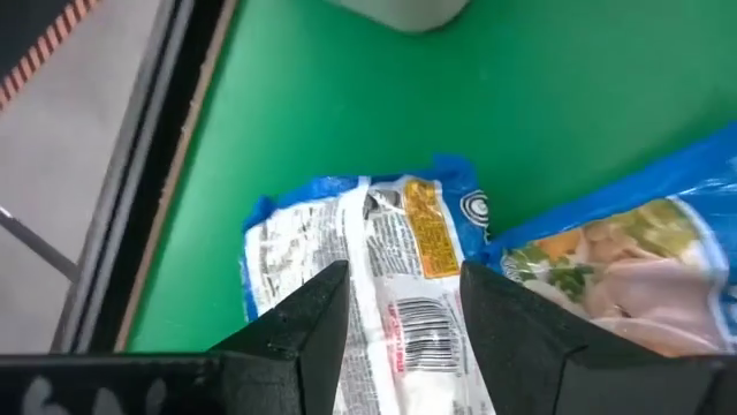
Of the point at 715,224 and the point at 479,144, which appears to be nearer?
the point at 715,224

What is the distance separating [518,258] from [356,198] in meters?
0.07

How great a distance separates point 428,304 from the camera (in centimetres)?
14.1

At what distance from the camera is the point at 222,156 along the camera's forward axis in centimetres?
20.2

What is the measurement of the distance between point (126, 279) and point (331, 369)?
197mm

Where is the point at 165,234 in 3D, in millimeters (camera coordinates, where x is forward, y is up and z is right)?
(216, -14, -121)

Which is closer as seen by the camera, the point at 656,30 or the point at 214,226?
the point at 656,30

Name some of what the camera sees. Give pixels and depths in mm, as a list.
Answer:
- barcode (407,325): 144 mm
- blue-and-white noodle packet (390,255): 145 mm

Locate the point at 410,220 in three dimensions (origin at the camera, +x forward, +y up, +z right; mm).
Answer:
(142, -4, 15)

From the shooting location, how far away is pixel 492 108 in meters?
0.16

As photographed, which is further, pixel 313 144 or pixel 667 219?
pixel 313 144

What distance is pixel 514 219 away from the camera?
0.15 meters

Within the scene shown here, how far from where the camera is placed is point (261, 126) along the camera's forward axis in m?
0.19

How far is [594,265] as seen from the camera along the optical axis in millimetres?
109

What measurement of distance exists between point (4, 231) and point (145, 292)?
2070mm

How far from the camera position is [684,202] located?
10.1 centimetres

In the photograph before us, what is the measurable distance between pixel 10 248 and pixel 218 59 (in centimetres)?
215.7

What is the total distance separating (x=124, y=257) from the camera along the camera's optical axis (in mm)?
218
